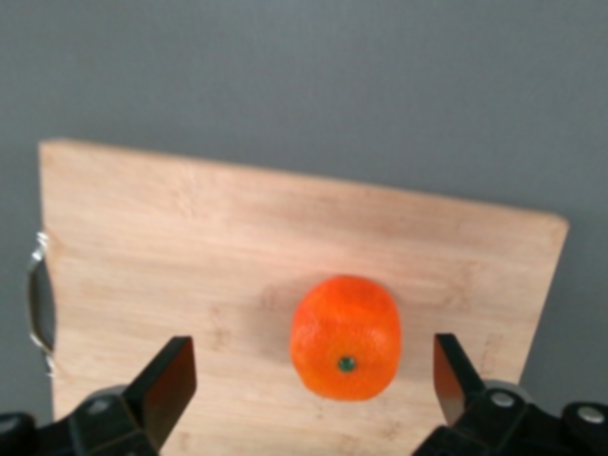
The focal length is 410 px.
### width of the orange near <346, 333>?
~0.064 m

